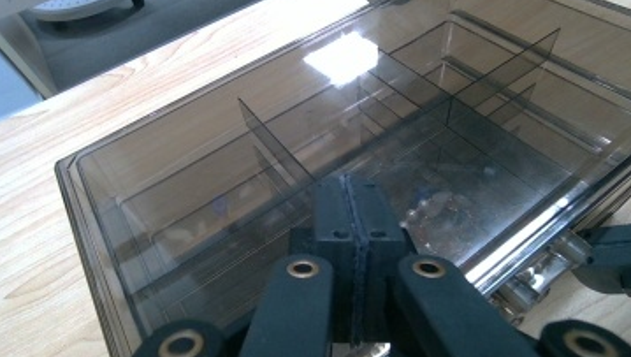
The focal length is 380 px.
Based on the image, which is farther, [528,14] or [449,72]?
[449,72]

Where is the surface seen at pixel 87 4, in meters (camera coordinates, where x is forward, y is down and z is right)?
(1.447, -0.671, -0.882)

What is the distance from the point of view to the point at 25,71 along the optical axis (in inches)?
43.07

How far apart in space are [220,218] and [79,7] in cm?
164.4

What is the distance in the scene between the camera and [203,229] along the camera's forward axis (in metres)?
0.219

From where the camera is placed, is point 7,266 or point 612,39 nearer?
point 612,39

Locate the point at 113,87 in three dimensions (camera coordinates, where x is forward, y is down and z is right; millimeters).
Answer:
(337, -82, -182)

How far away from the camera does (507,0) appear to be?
0.653 feet

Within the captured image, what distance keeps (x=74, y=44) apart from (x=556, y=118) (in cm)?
169.2

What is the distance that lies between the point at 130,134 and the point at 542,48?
0.641ft

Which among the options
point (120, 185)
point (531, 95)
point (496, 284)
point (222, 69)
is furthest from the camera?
point (222, 69)

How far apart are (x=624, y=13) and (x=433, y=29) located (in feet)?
0.294

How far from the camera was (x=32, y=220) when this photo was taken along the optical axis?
0.843ft

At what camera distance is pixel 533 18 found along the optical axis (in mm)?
192

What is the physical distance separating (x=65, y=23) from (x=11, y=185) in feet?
5.340

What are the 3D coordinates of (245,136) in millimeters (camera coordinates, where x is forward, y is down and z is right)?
(194, -21, -36)

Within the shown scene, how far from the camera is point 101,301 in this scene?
0.359ft

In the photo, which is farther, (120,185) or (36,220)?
(36,220)

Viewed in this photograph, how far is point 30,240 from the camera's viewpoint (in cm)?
24.7

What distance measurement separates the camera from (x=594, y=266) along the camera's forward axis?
0.143 meters

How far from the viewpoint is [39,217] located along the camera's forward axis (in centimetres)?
25.8

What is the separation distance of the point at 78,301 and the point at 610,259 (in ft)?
0.862

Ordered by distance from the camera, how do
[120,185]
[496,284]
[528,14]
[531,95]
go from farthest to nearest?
1. [531,95]
2. [528,14]
3. [120,185]
4. [496,284]
